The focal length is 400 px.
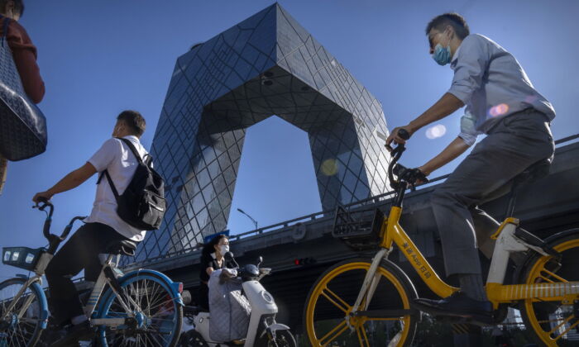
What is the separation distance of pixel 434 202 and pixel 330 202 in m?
50.5

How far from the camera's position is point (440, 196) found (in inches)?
108

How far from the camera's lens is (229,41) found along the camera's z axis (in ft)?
165

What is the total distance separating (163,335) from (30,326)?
4.25 feet

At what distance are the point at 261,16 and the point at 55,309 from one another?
163 ft

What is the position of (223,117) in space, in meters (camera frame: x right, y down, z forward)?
(-8.23, -6.99, 50.59)

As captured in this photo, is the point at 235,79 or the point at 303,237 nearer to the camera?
the point at 303,237

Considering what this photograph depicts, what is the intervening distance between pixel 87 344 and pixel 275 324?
1.92m

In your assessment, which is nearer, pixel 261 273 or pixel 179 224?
pixel 261 273

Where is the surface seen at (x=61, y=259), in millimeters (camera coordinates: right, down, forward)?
(-1816, 689, 3221)

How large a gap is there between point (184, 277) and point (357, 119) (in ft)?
119

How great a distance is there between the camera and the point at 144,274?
3293 millimetres

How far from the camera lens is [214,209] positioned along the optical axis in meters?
50.4

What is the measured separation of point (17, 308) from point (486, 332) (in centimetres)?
2996

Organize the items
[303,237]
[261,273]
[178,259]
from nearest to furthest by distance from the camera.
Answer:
[261,273] → [303,237] → [178,259]

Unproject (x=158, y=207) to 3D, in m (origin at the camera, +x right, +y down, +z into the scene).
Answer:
(-1.08, 0.28, 3.32)

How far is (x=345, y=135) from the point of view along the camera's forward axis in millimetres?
53125

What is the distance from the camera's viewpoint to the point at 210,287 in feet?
14.7

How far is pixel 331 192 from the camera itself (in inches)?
2096

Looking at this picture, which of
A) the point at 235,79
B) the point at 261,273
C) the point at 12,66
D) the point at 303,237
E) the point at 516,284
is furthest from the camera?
the point at 235,79

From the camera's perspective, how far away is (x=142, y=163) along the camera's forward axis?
3.39 metres

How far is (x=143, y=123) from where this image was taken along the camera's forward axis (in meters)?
3.76

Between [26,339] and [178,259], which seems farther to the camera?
[178,259]
